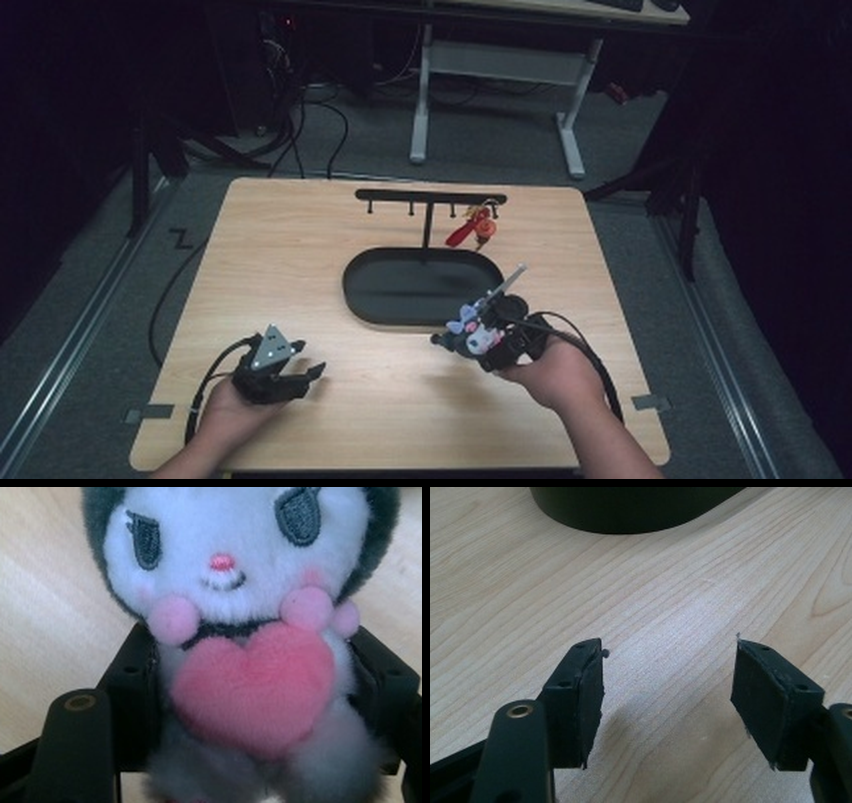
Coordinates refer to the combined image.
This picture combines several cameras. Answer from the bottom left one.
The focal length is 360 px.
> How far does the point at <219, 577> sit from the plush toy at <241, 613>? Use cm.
1 cm.
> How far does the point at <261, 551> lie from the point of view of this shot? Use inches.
3 in.
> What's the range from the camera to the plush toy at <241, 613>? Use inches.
3 in.
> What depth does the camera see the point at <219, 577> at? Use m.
0.07 m.
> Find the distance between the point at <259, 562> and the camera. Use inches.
3 in.
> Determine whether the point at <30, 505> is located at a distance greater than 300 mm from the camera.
No.
